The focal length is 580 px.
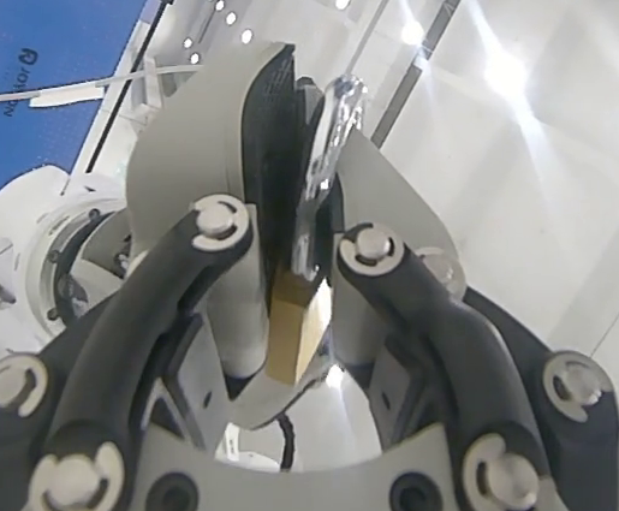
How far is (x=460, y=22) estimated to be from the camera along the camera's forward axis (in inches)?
203.92

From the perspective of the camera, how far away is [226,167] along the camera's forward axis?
0.10 m

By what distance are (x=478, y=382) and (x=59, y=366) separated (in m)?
0.06

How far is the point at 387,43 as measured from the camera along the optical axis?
570.3 cm

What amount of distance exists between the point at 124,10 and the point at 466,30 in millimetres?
3400

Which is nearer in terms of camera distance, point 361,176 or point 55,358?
point 55,358

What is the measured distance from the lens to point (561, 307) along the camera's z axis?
4.67 metres

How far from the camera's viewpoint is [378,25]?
5.76 m

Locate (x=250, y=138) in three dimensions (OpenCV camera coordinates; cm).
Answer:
(-1.1, -2.1, 10.6)

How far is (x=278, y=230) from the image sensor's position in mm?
119

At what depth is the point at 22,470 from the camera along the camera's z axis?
74 mm

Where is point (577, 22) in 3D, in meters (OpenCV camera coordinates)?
(2.190, -1.839, 4.340)

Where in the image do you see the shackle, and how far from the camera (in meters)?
(331, 143), 0.113 meters

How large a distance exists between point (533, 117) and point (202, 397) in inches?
198.76

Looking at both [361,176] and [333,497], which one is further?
[361,176]

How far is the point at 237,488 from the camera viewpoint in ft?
0.23
